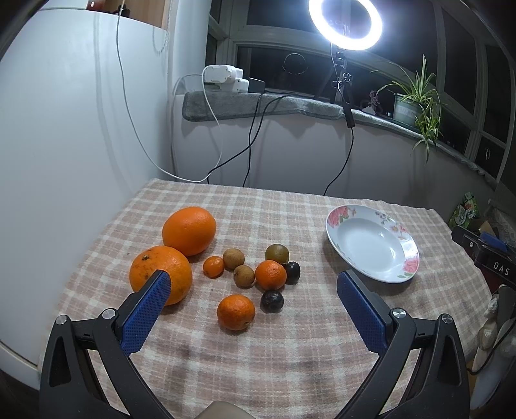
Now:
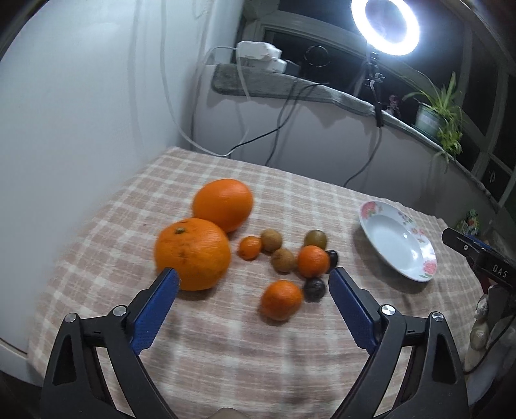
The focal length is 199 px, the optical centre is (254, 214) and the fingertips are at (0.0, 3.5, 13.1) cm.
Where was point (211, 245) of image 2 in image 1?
[170, 268]
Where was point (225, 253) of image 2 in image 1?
[184, 274]
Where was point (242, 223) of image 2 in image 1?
[208, 245]
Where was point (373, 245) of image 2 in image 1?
[339, 252]
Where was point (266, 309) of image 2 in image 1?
[221, 321]
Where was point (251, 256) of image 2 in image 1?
[215, 274]
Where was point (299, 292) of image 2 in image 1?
[253, 304]
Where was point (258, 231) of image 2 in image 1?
[224, 250]
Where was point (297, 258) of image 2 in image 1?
[255, 273]
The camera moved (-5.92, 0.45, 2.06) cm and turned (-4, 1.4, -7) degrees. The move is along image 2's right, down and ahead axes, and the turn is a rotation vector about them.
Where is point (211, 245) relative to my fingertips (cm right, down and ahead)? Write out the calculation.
In image 1: (170, 268)
Lens distortion: too large to triangulate
Depth by eye ≈ 16.3 cm
Right of the camera = (x − centre x) × depth / focal length = (211 − 254) × 16.3 / 199 = -3.5 cm
Down from the camera = (y − centre y) × depth / focal length = (245 − 214) × 16.3 / 199 = 2.5 cm
Offset = (right, down, depth) − fingertips = (-3.5, 2.5, 16.3) − (0.0, 3.5, 13.1) = (-3.5, -1.0, 3.2) cm
Between the fingers? no
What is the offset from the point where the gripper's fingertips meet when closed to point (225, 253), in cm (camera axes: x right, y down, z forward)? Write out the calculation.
In image 1: (184, 274)
Lens distortion: too large to triangulate
Depth by eye ≈ 17.3 cm
Right of the camera = (x − centre x) × depth / focal length = (225 − 254) × 17.3 / 199 = -2.5 cm
Down from the camera = (y − centre y) × depth / focal length = (253 − 214) × 17.3 / 199 = 3.4 cm
Offset = (right, down, depth) − fingertips = (-2.5, 3.4, 17.3) − (0.0, 3.5, 13.1) = (-2.5, -0.1, 4.2) cm
Between the fingers? no
